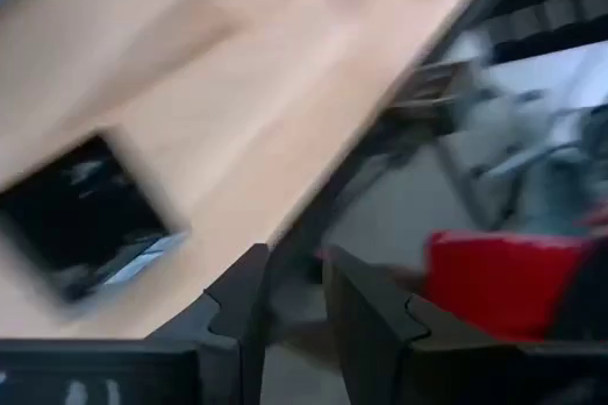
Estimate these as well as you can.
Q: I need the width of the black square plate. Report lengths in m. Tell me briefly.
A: Best guess: 0.056 m.
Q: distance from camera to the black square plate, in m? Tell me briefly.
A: Estimated at 0.166 m.
